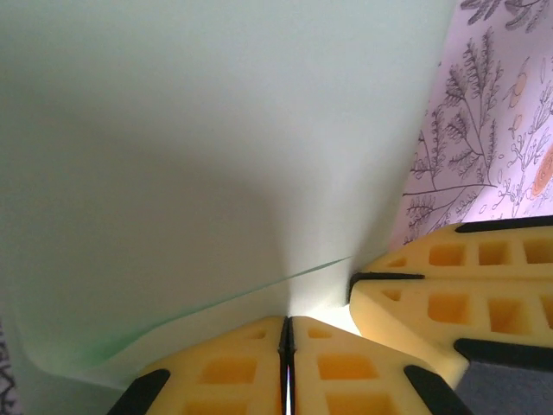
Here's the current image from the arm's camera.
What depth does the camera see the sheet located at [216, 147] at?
Roughly 0.058 m
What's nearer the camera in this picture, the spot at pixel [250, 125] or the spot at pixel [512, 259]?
The spot at pixel [250, 125]
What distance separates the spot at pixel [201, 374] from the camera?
Roughly 0.064 m
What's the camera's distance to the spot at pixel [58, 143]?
Roughly 0.043 m
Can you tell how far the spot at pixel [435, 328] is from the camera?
Roughly 0.081 m
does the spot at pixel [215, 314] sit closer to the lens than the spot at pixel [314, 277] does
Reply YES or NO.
YES
